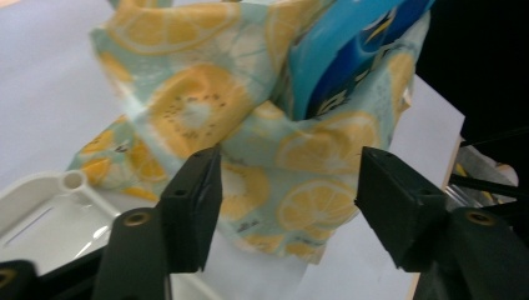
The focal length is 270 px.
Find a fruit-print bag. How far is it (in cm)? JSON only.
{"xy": [295, 178], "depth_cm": 14.8}
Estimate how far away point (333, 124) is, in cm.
12.5
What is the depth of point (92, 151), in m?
0.216
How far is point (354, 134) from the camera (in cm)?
11.9
